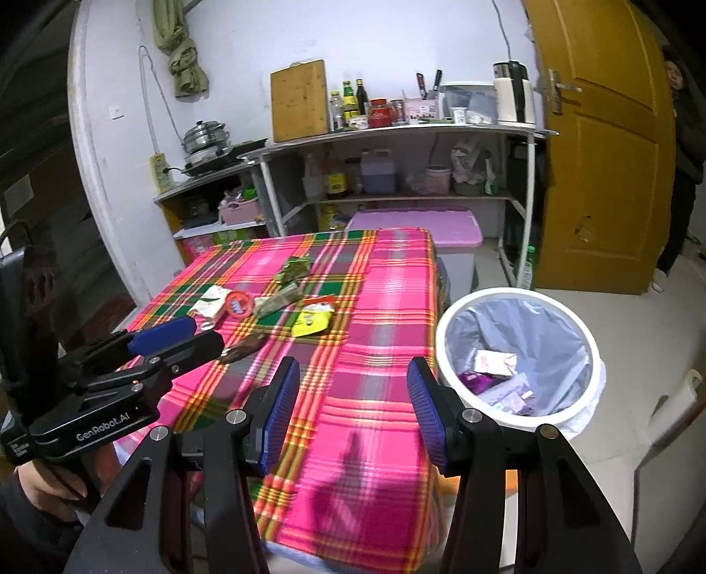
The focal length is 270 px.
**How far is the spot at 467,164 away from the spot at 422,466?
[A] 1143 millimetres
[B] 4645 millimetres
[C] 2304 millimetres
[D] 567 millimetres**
[A] 1143 millimetres

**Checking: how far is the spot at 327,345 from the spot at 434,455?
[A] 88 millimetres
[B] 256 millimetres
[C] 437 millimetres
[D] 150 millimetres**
[B] 256 millimetres

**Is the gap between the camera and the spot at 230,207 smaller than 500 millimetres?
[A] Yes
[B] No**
[B] No

